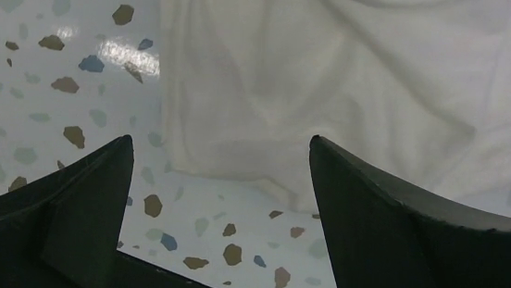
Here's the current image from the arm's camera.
Input: How far do I need to slide sideways to line up with the white cloth at <341, 12>? A rough figure will do.
Output: Should be 7cm right.
Input: how far is the white cloth at <341, 12> in front of gripper along the direction its pointing
A rough figure will do.
Output: Something like 10cm.
